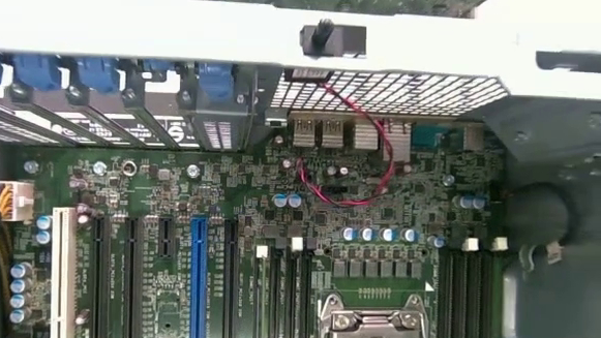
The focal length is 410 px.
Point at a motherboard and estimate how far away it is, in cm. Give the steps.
Position in the image: (209, 262)
Opposite edges: (16, 301), (443, 265)
Size in pixels = √((443 − 16)² + (301 − 265)²) = 429 px
Actual size ≈ 27.4 cm
Distance from the camera = focal length × actual size ÷ size in pixels = 410 × 27.4 ÷ 429 = 26.2 cm
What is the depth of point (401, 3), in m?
0.22
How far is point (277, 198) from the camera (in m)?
0.26
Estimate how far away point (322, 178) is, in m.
0.27
